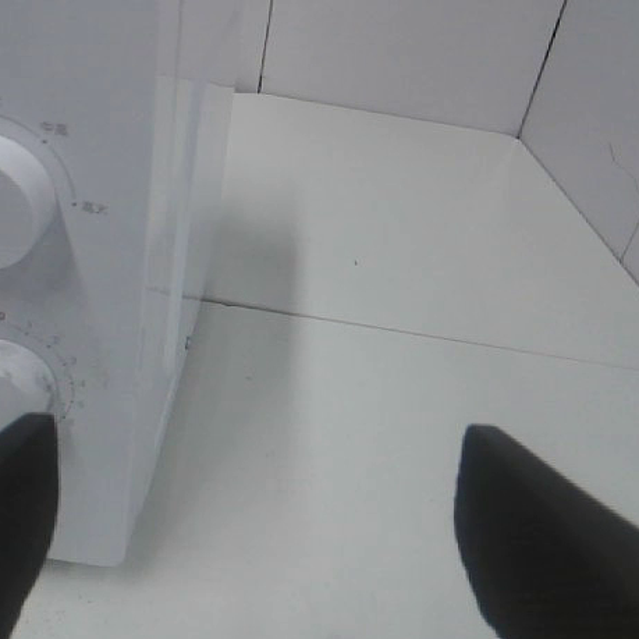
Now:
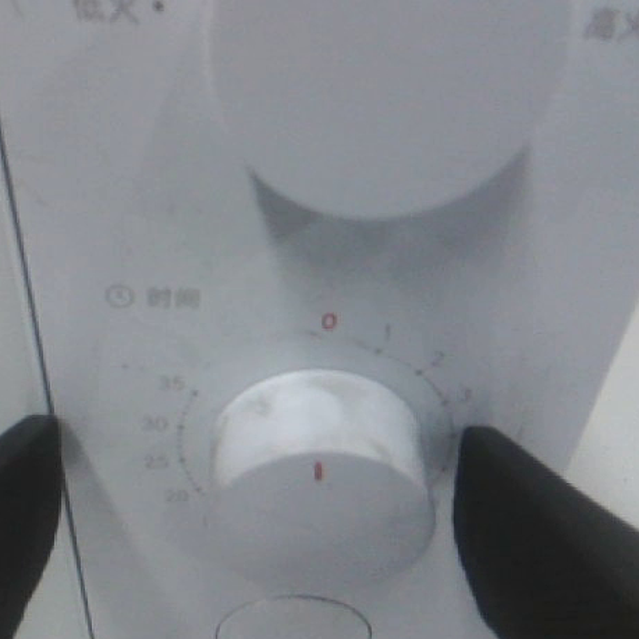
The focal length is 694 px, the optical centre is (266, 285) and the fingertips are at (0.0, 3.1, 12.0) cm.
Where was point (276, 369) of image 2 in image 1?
out of view
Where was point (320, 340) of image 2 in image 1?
out of view
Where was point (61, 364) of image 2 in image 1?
out of view
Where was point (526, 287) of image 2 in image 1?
[89, 310]
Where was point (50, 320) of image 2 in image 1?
out of view
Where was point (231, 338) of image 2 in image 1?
out of view
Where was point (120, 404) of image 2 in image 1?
out of view
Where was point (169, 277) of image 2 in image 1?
out of view
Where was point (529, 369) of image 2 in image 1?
[101, 350]
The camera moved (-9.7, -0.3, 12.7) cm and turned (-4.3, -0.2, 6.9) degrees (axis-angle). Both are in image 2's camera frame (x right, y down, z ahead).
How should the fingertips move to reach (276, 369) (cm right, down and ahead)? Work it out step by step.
Same point in image 1: out of view, so can't triangulate
Depth ~ 11.2 cm
Right of the camera = (x - centre x) * depth / focal length = (276 - 266) * 11.2 / 694 = 0.2 cm
Down from the camera = (y - centre y) * depth / focal length = (369 - 285) * 11.2 / 694 = 1.4 cm
Offset = (right, down, depth) - fingertips = (0.2, 1.4, 11.2) - (0.0, 3.1, 12.0) = (0.2, -1.7, -0.8) cm
If I closed now, would that point be between the fingertips? no
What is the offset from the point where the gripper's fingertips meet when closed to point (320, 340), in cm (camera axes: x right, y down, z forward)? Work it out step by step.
Same point in image 1: out of view, so can't triangulate
Depth ~ 10.9 cm
Right of the camera = (x - centre x) * depth / focal length = (320 - 266) * 10.9 / 694 = 0.8 cm
Down from the camera = (y - centre y) * depth / focal length = (340 - 285) * 10.9 / 694 = 0.9 cm
Offset = (right, down, depth) - fingertips = (0.8, 0.9, 10.9) - (0.0, 3.1, 12.0) = (0.8, -2.2, -1.1) cm
If I closed now, would that point be between the fingertips? no
